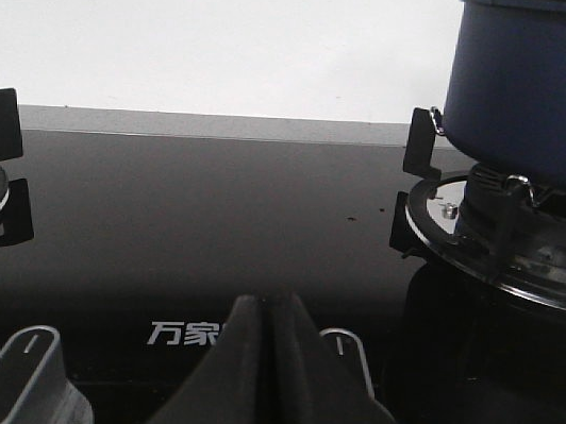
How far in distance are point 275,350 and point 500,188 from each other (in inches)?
9.85

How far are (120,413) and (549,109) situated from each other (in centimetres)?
22.5

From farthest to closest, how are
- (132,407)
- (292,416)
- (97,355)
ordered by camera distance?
(97,355) > (132,407) > (292,416)

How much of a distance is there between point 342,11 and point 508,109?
309mm

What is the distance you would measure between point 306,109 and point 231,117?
8.3cm

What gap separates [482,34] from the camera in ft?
0.87

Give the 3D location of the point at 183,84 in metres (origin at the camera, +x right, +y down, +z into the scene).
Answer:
(-0.105, -0.135, 0.545)

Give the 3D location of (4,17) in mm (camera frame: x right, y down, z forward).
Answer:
(-272, -190, 502)

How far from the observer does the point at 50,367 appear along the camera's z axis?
0.15 m

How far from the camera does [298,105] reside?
0.57 meters

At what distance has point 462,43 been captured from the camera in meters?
0.28

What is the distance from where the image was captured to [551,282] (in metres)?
0.28

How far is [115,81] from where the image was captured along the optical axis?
0.54m

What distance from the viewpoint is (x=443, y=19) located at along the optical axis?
0.54 m

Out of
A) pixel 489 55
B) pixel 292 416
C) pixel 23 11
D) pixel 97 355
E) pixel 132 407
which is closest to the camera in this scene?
pixel 292 416

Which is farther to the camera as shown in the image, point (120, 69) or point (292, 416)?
point (120, 69)

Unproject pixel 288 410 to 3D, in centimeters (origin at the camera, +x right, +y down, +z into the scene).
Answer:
(0.1, 2.7, 7.3)

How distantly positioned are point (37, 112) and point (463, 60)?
1.382ft

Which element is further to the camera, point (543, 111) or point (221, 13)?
point (221, 13)

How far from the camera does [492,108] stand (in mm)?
269

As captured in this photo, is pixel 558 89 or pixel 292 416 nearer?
pixel 292 416

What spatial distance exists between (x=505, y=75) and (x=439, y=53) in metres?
0.32

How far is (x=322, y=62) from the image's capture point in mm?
546
